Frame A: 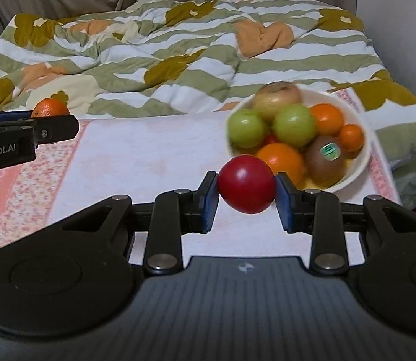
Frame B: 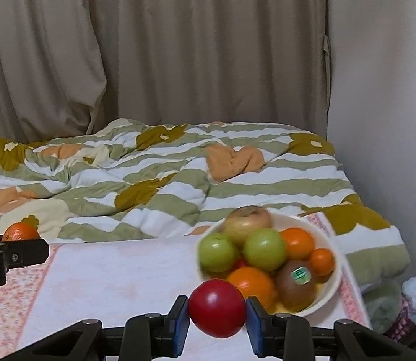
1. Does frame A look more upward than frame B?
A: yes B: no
B
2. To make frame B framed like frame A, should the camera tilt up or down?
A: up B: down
B
